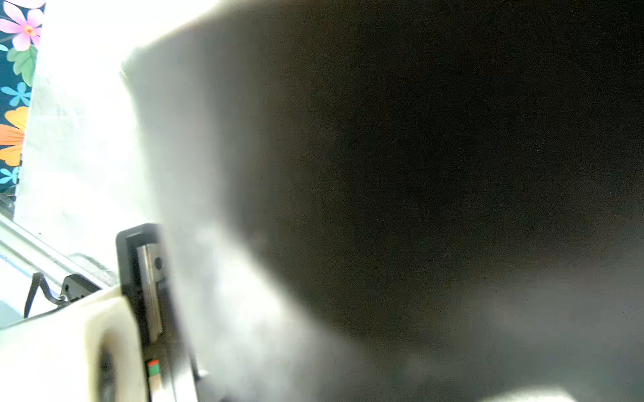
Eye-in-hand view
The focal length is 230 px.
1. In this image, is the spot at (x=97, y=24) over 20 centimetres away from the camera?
Yes
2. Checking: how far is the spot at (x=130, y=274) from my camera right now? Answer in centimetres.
10.6
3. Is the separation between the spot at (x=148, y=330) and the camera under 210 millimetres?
Yes
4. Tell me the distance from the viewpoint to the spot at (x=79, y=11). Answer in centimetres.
28.2
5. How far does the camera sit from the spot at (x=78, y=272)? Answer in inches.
13.1
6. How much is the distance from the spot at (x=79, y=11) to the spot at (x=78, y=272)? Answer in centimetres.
33.0
